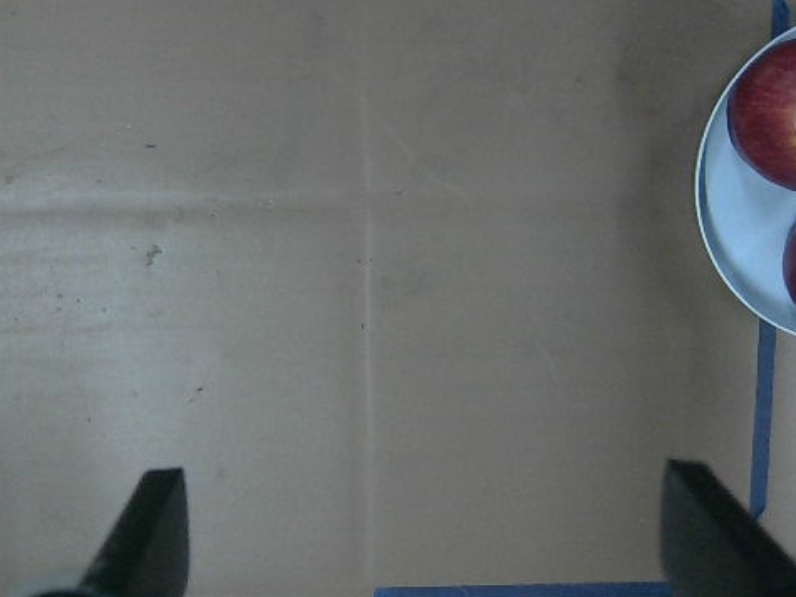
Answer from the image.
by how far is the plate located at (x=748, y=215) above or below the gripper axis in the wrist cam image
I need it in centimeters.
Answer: up 2.4 centimetres
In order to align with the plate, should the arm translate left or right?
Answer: right
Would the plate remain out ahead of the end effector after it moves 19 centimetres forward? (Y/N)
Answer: Y
